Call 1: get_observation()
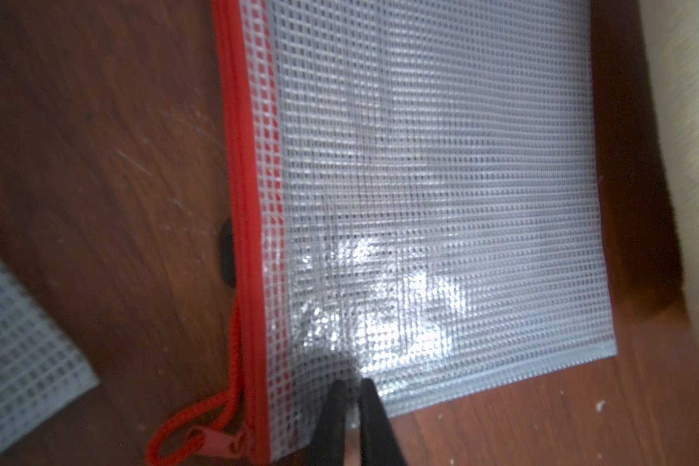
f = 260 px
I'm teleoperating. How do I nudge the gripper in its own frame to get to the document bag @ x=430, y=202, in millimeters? right 29, then up 53, then forward 33
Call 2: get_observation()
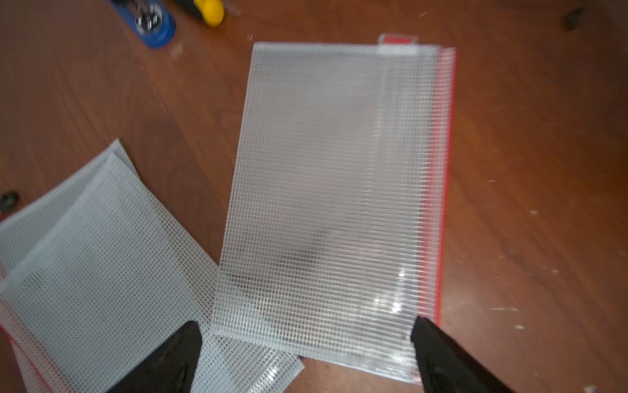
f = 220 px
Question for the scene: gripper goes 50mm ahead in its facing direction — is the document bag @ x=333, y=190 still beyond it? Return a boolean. True
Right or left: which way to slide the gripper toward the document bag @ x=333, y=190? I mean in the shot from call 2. right
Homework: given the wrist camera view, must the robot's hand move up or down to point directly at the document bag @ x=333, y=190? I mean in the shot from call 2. up
